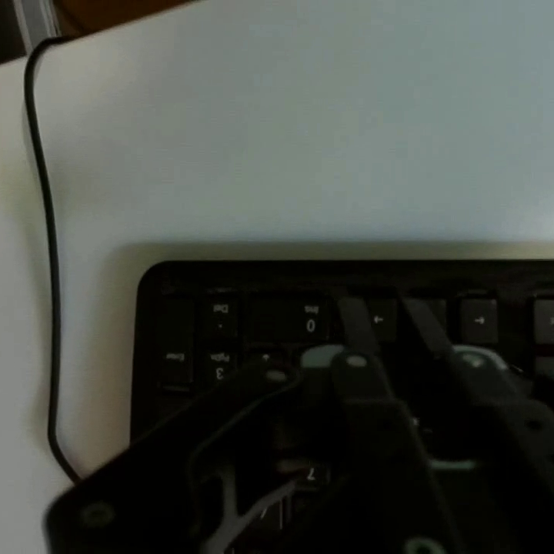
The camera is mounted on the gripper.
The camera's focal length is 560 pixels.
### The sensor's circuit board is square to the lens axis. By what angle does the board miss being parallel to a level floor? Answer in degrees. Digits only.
9

